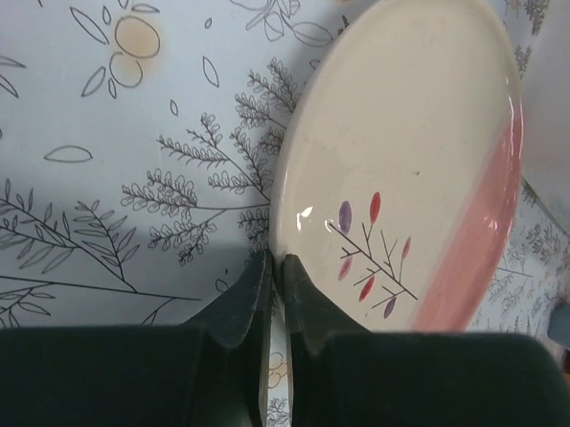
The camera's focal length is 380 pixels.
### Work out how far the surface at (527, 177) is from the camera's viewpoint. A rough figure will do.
It's 0.28 m away.

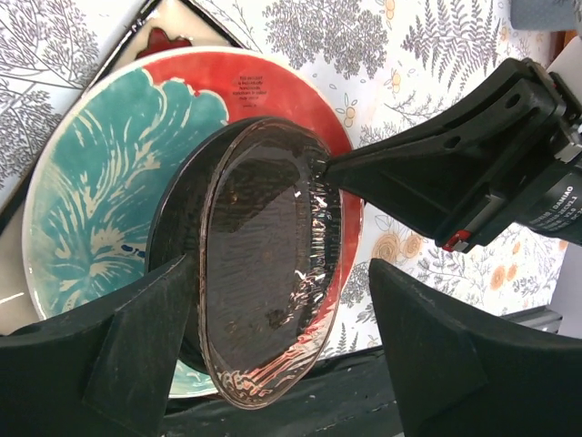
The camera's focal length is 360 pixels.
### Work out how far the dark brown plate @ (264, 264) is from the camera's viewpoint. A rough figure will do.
It's 0.21 m away.

